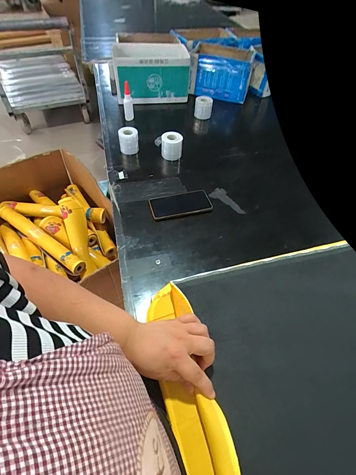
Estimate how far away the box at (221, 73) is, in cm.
108.5
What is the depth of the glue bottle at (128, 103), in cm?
89.6
